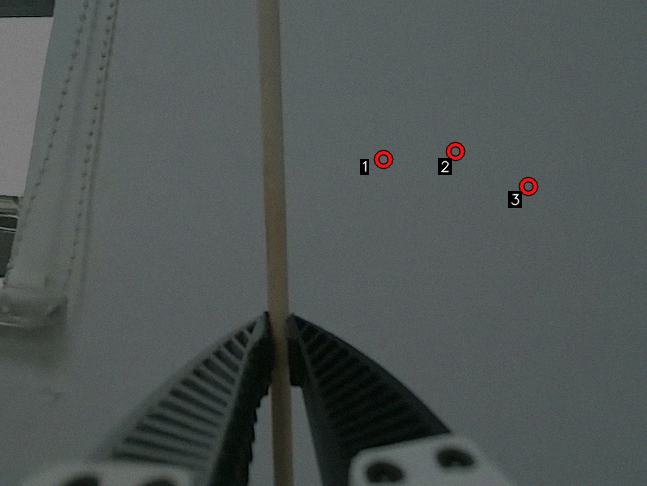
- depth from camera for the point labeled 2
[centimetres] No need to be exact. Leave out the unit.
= 36
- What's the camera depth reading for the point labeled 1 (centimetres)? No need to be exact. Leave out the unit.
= 36
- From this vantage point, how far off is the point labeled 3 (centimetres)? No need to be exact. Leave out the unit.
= 36
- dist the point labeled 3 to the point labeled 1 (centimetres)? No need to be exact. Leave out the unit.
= 11
